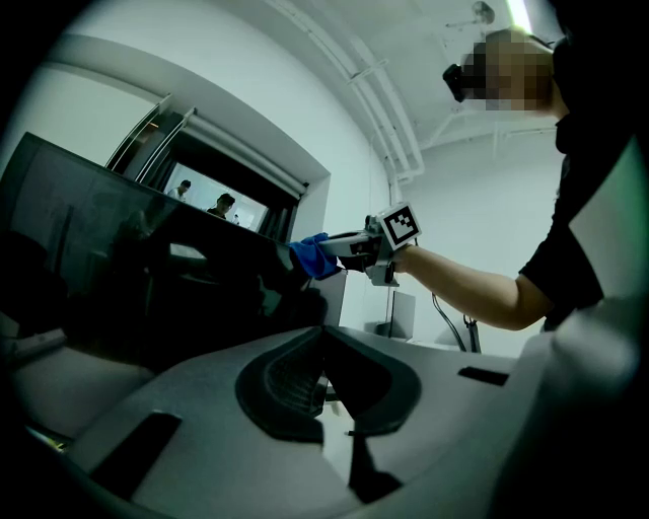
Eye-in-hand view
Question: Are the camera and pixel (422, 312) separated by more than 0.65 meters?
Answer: Yes.

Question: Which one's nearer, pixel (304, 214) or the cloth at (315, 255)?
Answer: cloth at (315, 255)

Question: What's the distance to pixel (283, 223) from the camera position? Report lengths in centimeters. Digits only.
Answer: 85.7

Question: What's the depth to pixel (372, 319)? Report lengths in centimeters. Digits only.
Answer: 105.2

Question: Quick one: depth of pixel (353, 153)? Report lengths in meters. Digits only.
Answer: 1.050

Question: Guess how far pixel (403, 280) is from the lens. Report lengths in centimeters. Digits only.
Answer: 151.8

